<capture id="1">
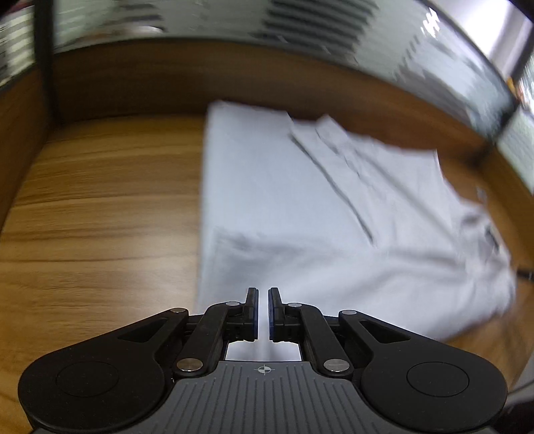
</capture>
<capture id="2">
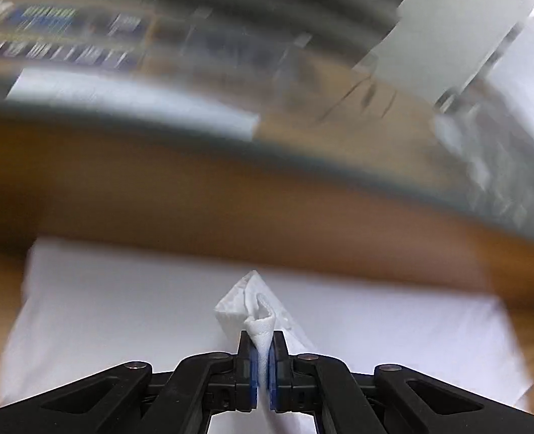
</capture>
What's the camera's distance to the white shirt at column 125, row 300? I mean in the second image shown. about 24.6 centimeters
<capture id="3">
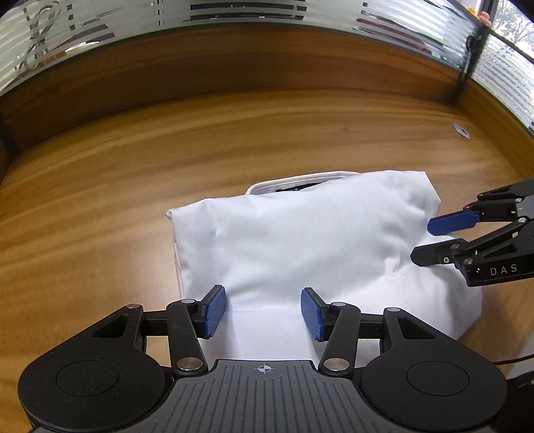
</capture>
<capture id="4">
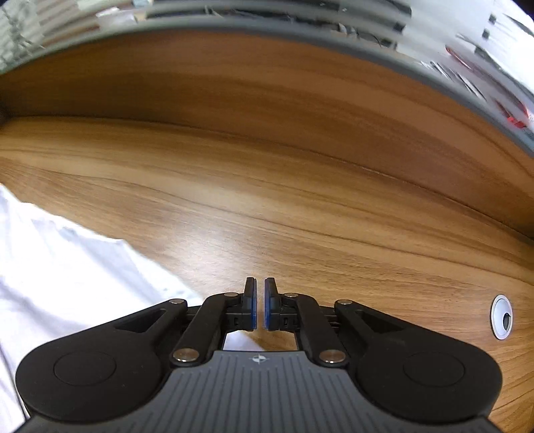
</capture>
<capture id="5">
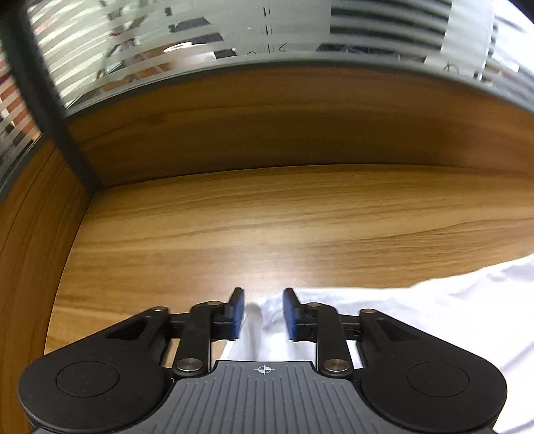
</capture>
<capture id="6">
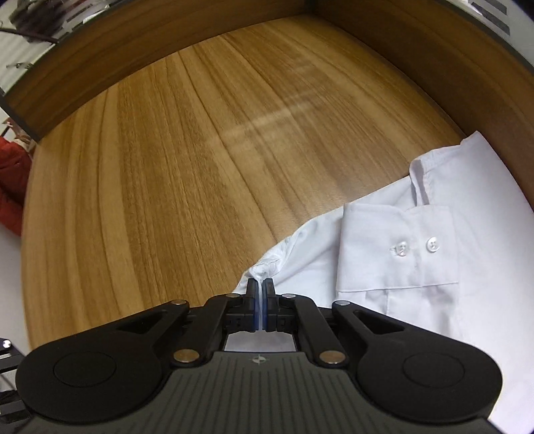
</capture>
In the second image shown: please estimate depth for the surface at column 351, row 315 about 31.8 centimeters
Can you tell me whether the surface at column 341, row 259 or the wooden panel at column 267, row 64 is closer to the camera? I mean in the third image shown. the surface at column 341, row 259
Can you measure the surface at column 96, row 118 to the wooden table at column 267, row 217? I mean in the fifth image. about 25.1 centimeters
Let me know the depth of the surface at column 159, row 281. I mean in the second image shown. about 26.7 centimeters
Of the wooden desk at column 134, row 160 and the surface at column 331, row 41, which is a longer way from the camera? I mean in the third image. the surface at column 331, row 41
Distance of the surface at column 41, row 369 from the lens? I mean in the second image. about 19.1 centimeters
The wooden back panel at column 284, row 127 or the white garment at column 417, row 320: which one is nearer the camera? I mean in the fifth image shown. the white garment
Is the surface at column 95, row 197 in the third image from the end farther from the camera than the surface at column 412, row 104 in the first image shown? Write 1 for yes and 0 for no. 0
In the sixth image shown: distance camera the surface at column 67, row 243 about 23.4 centimeters
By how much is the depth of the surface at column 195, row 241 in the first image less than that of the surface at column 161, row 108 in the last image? 7.1 centimeters
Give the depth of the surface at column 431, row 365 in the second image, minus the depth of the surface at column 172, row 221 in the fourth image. 12.4 centimeters
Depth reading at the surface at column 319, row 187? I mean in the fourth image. about 21.8 centimeters
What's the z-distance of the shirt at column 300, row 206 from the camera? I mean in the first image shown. about 26.8 centimeters
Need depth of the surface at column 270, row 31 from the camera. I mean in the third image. about 29.0 centimeters
